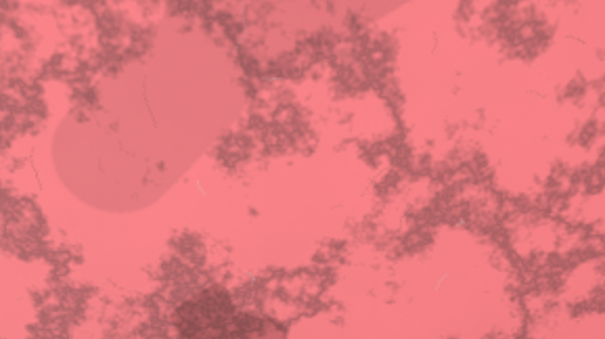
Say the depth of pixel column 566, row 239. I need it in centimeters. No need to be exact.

24 centimeters

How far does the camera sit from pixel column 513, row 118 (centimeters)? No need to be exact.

22 centimeters

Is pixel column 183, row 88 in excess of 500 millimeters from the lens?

No

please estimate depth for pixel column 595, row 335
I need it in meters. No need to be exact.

0.25 meters

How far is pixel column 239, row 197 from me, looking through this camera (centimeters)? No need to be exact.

23 centimeters

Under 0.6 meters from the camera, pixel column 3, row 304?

Yes

